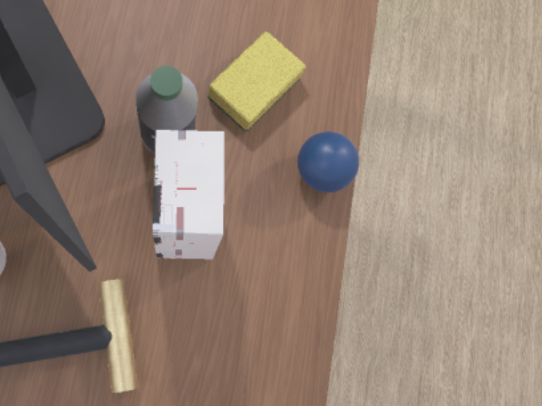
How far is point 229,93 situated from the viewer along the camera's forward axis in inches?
29.07

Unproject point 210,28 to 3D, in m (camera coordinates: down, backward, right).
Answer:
(-0.211, -0.793, -0.073)

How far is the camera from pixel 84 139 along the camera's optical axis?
2.401 ft

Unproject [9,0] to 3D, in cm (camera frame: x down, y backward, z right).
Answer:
(-24.0, -75.4, -30.9)

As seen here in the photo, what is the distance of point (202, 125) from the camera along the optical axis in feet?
2.51

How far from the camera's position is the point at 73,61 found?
29.50 inches

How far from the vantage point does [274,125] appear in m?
0.78

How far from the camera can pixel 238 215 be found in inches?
29.49

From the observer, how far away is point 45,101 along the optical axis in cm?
73.5

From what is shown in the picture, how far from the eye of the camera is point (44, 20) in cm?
75.5

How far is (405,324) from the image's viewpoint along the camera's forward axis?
5.579 ft
